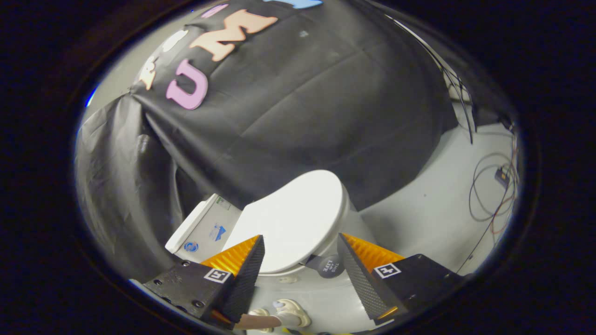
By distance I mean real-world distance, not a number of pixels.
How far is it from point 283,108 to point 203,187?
55.4 cm

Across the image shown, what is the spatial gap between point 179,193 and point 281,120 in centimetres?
60.4

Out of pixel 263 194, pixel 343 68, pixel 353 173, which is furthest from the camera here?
pixel 263 194

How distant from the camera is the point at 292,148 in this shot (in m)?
0.519

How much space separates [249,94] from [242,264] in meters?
0.530

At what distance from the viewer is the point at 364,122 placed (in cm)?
41.9

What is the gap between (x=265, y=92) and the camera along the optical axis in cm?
41.7

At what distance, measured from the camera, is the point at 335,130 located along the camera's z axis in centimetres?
45.5

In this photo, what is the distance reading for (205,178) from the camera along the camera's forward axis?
60.3 centimetres

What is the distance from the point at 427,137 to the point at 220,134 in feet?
2.614

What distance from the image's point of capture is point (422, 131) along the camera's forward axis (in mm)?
380

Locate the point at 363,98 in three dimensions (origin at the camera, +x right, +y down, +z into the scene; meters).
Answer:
(0.187, -0.252, 0.377)

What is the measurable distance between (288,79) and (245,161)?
392 mm

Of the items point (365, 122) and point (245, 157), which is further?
point (245, 157)

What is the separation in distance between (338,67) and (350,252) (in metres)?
0.494

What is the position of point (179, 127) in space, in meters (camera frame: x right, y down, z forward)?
(-0.618, -0.249, 0.532)

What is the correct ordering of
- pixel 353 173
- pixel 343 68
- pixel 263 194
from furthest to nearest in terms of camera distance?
pixel 263 194, pixel 353 173, pixel 343 68

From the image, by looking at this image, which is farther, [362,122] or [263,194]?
[263,194]

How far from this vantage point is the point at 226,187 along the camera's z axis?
656mm

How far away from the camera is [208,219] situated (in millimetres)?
400

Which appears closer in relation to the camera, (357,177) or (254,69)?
(254,69)

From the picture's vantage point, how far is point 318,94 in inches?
15.71

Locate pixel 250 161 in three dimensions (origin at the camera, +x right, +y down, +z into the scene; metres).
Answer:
(-0.209, -0.043, 0.579)
